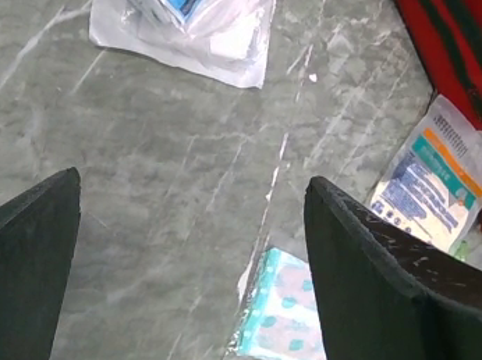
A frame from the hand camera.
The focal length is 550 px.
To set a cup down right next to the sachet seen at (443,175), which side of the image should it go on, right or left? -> right
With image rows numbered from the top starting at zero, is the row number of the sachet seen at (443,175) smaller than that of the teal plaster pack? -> yes
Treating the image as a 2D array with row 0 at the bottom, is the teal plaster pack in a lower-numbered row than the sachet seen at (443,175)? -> yes
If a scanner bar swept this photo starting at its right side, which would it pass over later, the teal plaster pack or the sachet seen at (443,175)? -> the teal plaster pack
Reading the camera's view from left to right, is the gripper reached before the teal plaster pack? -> yes
